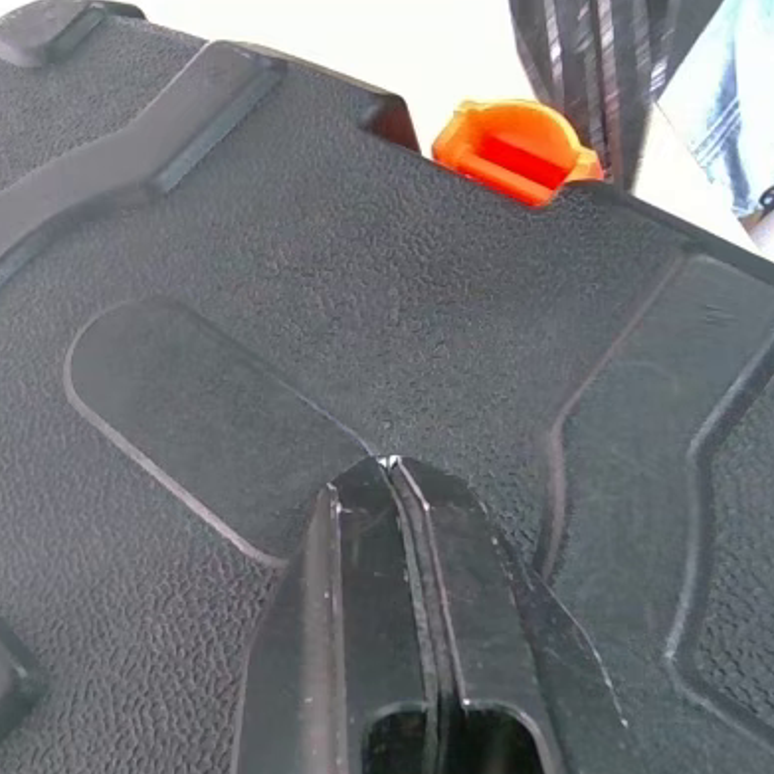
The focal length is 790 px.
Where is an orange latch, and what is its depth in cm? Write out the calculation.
Position in the image: (517, 147)
Edges: (453, 116), (588, 179)
Apparent size = √((588 - 453)² + (179 - 116)²) = 149 px
Actual size ≈ 2.4 cm
Depth = focal length × actual size / apparent size = 790 × 2.4 / 149 = 12.7 cm
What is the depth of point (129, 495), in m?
0.118
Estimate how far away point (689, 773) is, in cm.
8.4
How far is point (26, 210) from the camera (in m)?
0.132
